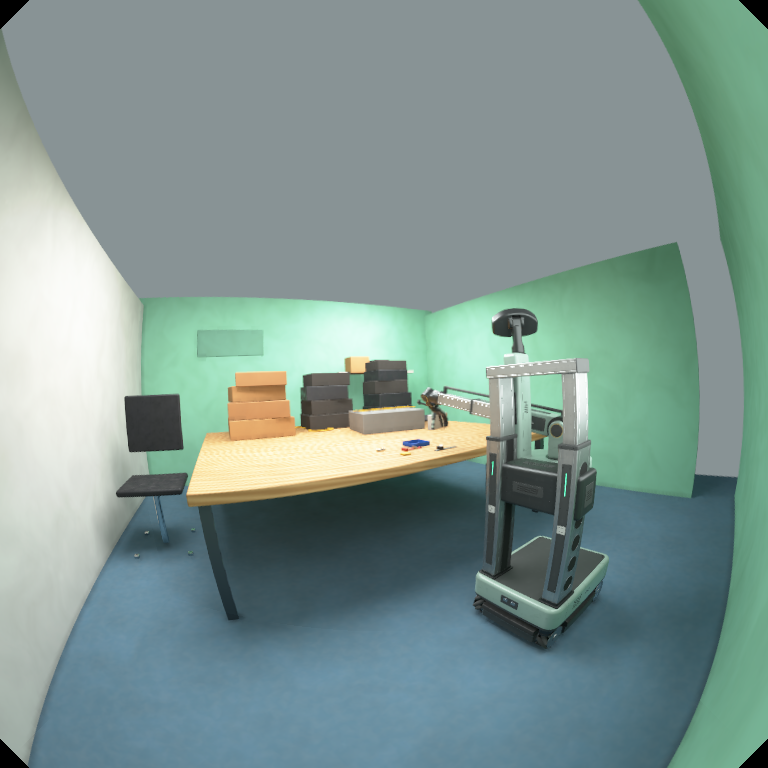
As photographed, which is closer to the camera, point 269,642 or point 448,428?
point 269,642

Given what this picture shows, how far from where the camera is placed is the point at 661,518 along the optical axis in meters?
1.648

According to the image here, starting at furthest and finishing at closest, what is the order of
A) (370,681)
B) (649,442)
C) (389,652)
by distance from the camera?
(649,442), (389,652), (370,681)

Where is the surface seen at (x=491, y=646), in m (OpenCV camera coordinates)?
(0.469, 1.145, 0.981)

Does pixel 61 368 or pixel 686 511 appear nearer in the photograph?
pixel 61 368

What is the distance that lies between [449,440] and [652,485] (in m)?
2.174

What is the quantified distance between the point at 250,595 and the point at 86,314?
2196 millimetres

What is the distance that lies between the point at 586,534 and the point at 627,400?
4.751ft

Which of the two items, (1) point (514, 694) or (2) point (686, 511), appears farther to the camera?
(2) point (686, 511)

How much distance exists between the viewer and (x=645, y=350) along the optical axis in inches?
88.39

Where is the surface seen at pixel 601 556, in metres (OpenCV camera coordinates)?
(1.080, 0.856, 1.137)

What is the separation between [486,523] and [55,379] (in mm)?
2434

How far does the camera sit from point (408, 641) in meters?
1.088

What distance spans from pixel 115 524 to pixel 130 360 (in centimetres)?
180.9

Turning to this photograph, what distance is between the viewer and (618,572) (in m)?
1.247

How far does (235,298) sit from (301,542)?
3.172 metres

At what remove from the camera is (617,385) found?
2.533 m

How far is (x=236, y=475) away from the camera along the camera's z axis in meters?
1.444

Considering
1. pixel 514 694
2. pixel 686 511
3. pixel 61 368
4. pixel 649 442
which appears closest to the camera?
pixel 514 694

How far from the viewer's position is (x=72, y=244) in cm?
112.5

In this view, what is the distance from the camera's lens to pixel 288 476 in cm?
145.4

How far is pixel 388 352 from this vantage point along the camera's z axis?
492.5 cm

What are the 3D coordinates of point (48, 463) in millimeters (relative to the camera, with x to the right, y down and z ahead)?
(-1780, 422, 944)
